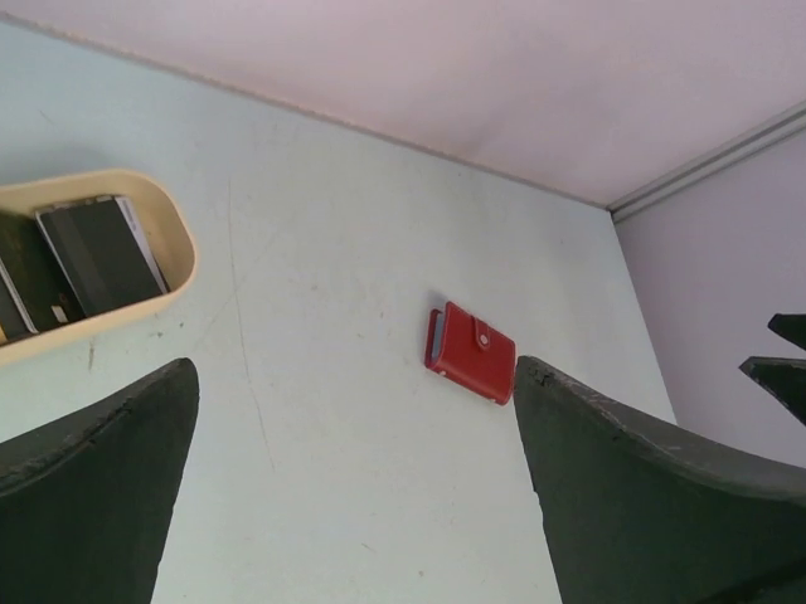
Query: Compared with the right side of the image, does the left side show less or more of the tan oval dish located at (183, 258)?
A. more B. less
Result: A
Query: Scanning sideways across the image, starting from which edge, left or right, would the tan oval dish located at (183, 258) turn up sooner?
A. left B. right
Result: A
